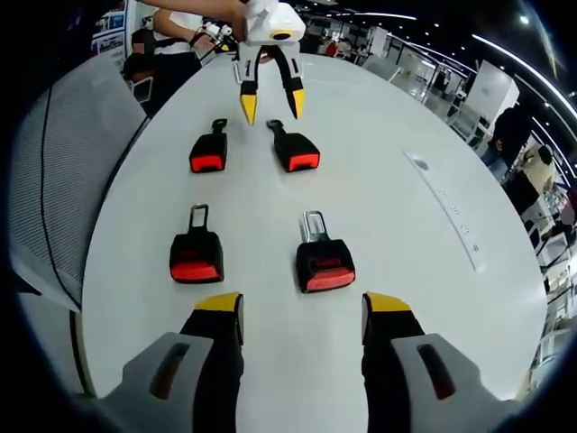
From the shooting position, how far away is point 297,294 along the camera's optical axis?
16.8cm

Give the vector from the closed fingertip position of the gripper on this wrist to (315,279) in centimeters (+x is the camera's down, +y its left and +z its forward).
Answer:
(-0.9, -1.4, 2.8)

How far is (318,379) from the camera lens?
0.397 feet

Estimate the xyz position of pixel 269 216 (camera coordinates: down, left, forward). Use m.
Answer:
(0.002, 0.028, 0.215)

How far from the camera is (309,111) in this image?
1.301ft

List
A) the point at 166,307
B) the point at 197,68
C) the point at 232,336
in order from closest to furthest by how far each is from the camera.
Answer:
1. the point at 232,336
2. the point at 166,307
3. the point at 197,68

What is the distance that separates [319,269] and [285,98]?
1.457 feet

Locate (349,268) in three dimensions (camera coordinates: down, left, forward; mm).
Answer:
(47, -49, 160)

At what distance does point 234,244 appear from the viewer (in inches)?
7.47

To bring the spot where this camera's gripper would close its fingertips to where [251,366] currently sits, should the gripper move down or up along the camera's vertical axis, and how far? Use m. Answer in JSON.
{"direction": "down", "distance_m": 0.067}

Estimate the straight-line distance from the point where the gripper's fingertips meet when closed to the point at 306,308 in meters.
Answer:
0.04

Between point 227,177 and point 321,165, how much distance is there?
0.14 meters

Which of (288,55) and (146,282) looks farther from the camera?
(288,55)

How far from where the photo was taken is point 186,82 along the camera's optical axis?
51.9cm

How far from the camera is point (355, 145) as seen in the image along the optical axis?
331mm

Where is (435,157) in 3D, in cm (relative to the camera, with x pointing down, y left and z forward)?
(-15.1, -36.6, 38.4)

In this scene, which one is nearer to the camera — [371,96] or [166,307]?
[166,307]

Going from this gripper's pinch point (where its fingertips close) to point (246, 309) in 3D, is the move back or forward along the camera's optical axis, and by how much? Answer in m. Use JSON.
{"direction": "forward", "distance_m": 0.028}

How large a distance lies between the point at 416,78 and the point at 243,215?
233.85 inches

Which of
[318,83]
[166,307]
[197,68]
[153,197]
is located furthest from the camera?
[197,68]

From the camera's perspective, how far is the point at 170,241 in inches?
7.05

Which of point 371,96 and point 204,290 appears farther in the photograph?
point 371,96

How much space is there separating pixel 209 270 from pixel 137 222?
0.449 feet

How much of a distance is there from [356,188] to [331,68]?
1003mm

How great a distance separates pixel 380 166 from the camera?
30.5 centimetres

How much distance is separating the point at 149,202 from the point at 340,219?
251 millimetres

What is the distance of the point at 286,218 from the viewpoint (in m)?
0.22
